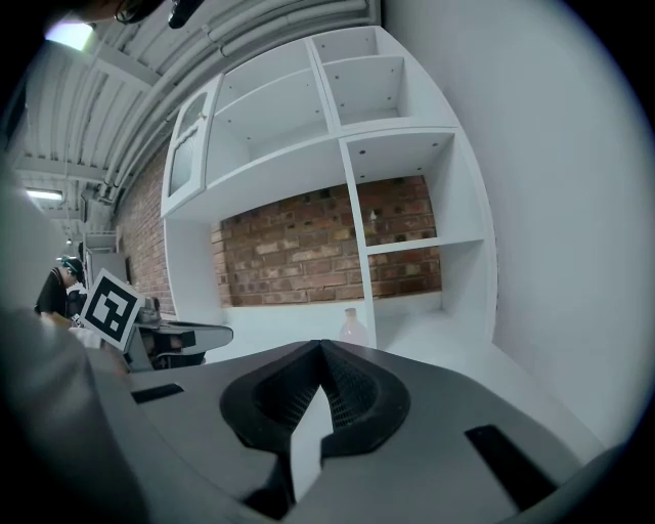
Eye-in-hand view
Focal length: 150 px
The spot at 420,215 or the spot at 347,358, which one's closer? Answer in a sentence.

The spot at 347,358 sits closer.

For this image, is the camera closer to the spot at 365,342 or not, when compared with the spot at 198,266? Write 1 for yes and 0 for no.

1

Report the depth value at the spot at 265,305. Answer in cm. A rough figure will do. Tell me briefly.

Maybe 68cm.

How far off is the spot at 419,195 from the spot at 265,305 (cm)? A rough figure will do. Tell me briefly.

About 81cm apart.

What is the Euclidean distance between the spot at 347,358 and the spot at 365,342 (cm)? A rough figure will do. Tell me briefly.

~35cm

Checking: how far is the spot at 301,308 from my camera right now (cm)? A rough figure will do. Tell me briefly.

Roughly 59cm from the viewpoint.

